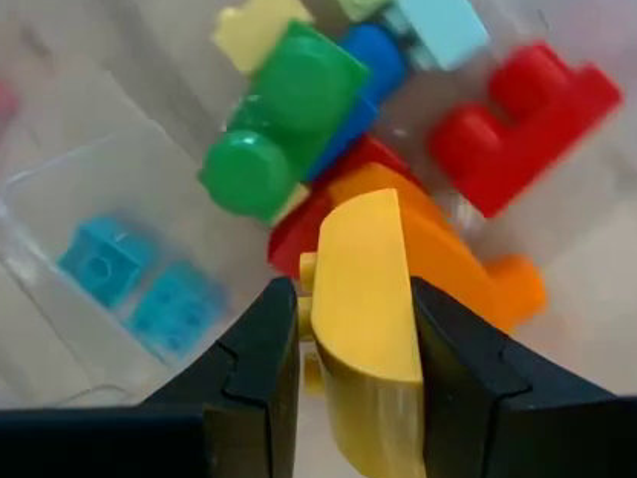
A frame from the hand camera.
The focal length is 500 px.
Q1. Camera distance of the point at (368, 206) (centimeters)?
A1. 12.5

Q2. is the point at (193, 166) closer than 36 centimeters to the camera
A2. yes

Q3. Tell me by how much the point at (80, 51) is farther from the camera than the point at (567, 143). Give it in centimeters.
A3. 3.4

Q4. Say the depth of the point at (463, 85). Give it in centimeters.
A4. 20.9

